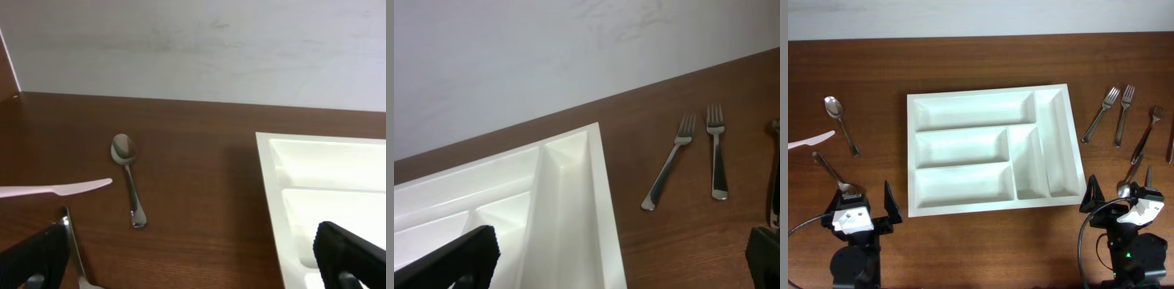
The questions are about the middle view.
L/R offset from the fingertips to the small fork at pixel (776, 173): right: 18.2 cm
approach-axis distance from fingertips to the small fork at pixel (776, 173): 18.9 cm
